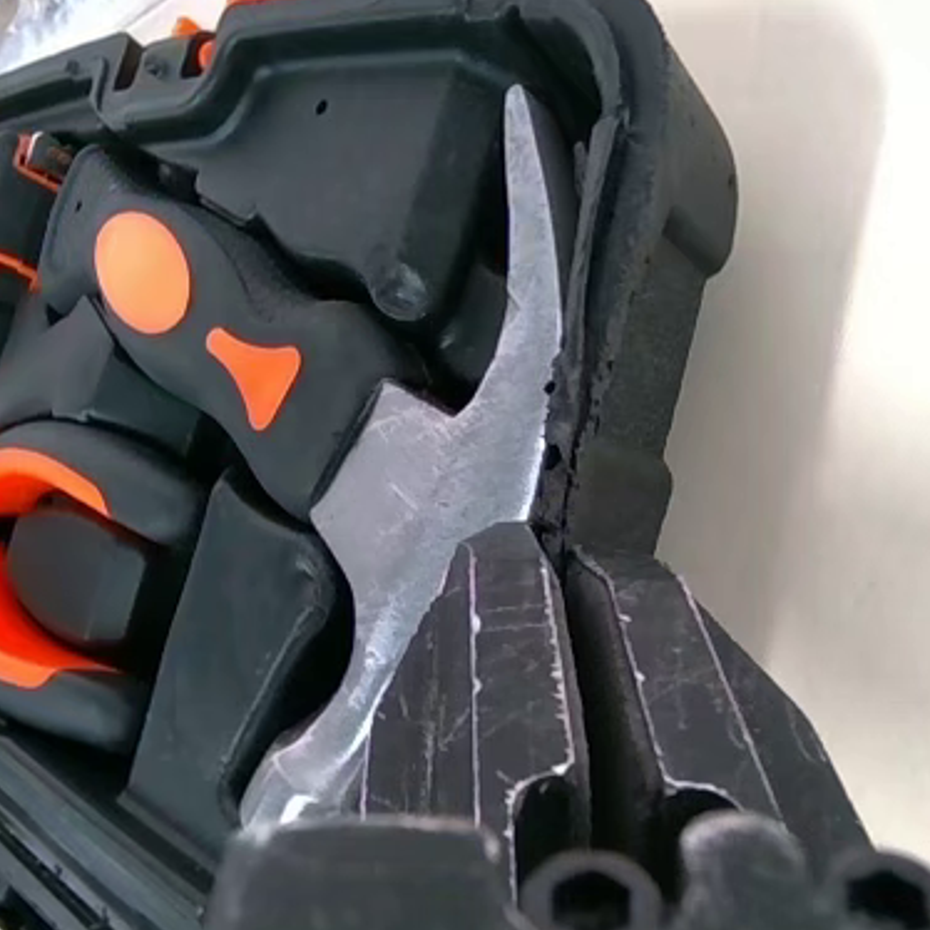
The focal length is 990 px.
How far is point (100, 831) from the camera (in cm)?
15.2
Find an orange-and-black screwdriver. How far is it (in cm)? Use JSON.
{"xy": [287, 366], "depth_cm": 15.0}
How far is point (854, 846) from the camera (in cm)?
6.1
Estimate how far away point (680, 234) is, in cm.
11.9
